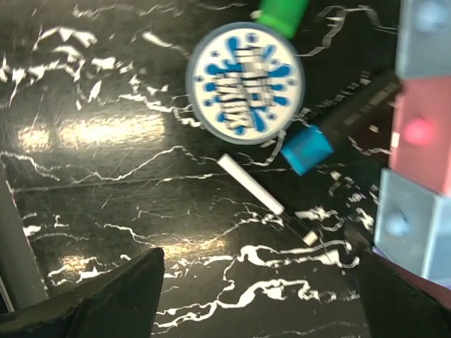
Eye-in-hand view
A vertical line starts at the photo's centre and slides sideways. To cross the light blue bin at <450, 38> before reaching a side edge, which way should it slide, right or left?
Right

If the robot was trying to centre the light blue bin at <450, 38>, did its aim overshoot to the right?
No

